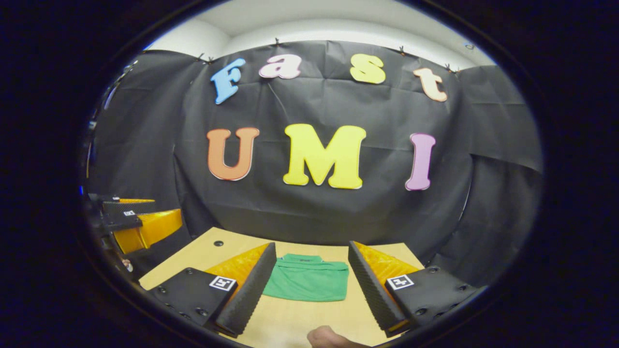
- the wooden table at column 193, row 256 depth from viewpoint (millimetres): 456
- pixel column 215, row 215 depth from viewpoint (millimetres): 742
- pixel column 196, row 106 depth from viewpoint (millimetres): 646
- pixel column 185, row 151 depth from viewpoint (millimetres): 672
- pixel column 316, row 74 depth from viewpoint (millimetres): 657
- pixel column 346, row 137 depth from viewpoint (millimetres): 661
